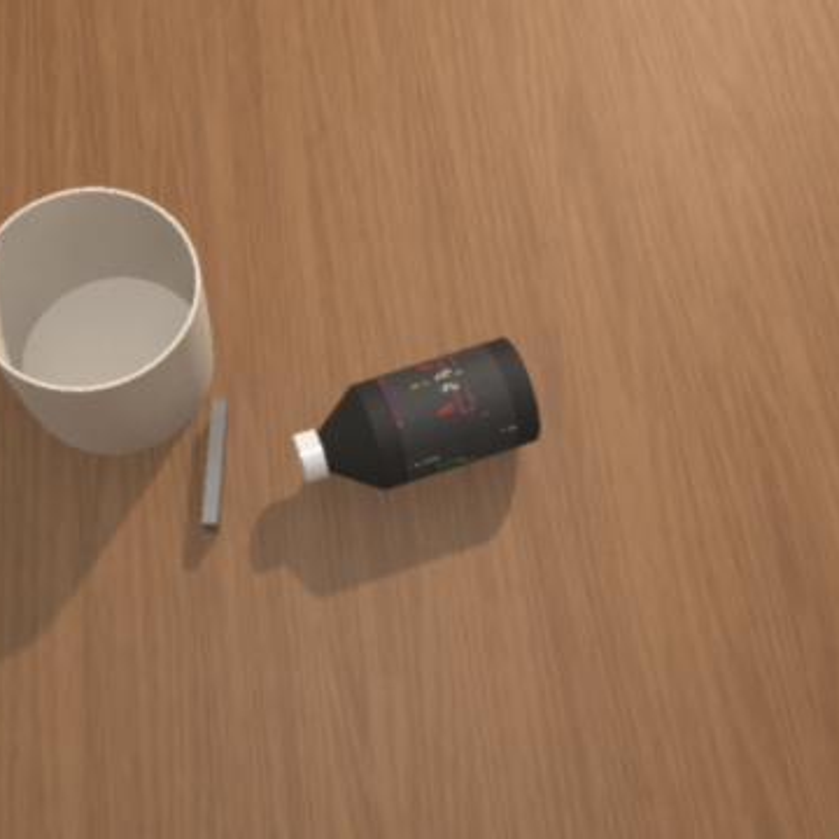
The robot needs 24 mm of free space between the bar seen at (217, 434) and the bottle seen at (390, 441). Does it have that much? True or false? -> true
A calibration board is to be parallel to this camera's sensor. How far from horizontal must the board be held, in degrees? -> 22 degrees
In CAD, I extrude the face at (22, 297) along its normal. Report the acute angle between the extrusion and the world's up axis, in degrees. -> 88 degrees
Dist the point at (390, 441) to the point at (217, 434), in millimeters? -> 115 mm
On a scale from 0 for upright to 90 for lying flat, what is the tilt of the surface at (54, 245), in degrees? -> 1 degree
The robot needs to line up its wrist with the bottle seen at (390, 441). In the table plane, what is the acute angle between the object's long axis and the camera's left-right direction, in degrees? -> 20 degrees
